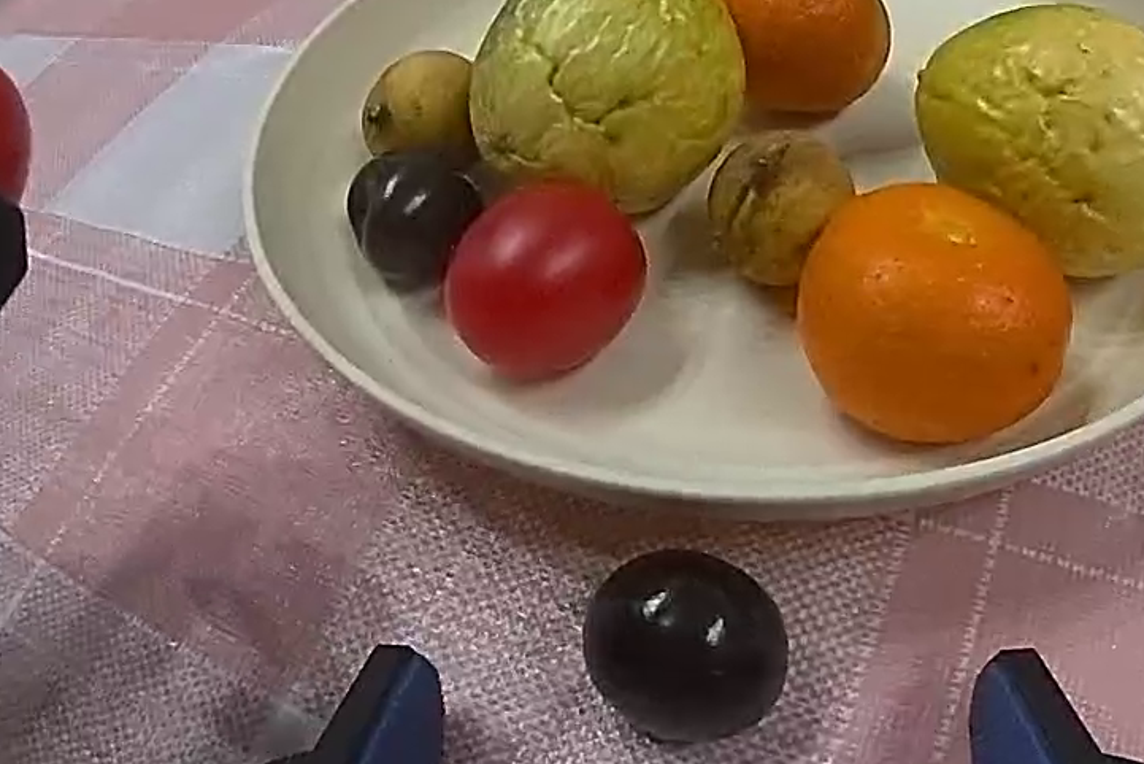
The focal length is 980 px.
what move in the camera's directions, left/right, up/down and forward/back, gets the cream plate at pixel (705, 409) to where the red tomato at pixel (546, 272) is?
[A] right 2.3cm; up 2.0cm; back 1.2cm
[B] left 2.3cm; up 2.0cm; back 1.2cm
B
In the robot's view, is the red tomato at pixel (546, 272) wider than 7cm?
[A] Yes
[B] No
B
